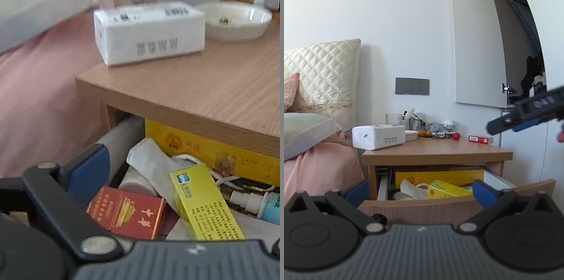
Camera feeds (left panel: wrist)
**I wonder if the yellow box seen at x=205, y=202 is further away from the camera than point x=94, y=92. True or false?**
False.

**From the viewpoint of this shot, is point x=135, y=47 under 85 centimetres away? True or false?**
True.

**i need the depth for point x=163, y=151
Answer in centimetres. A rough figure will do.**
44 centimetres.

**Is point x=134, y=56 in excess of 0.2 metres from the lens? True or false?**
True.

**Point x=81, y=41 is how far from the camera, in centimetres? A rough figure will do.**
57 centimetres.

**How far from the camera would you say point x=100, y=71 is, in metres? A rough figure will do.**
0.42 metres.

